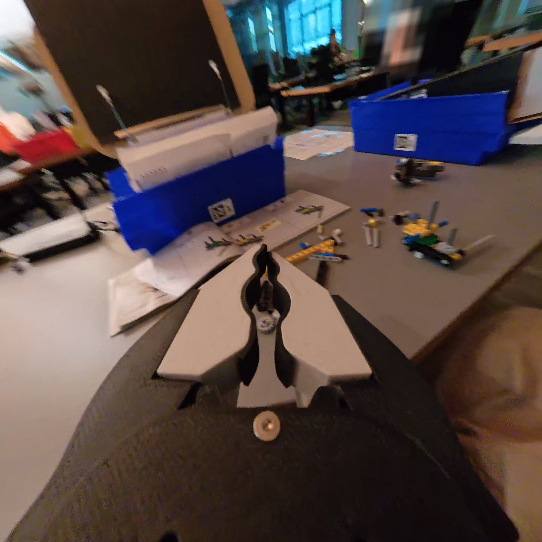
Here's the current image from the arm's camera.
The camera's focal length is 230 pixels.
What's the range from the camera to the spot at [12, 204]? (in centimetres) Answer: approximately 146.2 cm
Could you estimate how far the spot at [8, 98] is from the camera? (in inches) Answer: approximately 131.5 in
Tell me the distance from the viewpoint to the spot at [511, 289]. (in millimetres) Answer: approximately 468 mm
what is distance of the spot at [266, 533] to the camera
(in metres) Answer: approximately 0.037 m
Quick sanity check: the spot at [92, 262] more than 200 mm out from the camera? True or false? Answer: true
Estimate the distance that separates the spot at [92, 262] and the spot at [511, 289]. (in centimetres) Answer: approximately 81.4 cm
